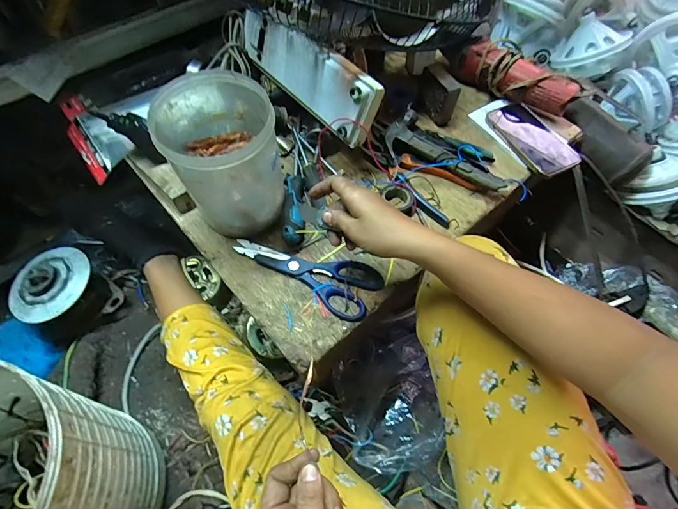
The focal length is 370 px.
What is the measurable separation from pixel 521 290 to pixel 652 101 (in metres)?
0.643

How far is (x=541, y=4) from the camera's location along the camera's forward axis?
790 mm

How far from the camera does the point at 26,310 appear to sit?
0.683m

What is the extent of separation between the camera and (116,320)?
803 mm

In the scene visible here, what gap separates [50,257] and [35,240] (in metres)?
0.122

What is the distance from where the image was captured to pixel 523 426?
40.0 centimetres

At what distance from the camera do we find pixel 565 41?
2.660 ft

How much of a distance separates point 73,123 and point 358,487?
0.672 meters

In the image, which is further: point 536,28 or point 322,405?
point 536,28

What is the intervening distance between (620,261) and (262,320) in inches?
29.08

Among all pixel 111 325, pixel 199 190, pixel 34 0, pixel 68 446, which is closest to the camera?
pixel 68 446

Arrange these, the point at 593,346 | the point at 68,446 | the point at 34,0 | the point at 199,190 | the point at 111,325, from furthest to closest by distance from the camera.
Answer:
the point at 111,325, the point at 34,0, the point at 199,190, the point at 68,446, the point at 593,346

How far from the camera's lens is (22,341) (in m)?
0.738

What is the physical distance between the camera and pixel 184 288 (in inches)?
28.03

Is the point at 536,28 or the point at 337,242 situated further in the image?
the point at 536,28

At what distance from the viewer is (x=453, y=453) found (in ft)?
1.554

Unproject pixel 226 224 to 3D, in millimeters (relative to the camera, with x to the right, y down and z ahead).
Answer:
(-154, -42, 511)

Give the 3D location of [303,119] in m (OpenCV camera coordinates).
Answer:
(-0.062, -0.239, 0.659)

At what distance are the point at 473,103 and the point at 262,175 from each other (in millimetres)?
460

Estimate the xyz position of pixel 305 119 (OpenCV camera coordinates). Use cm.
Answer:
(-6.0, -24.0, 65.9)

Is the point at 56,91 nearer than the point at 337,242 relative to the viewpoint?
No

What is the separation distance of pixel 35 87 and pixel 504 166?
0.753 meters

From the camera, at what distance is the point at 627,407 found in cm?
30.3
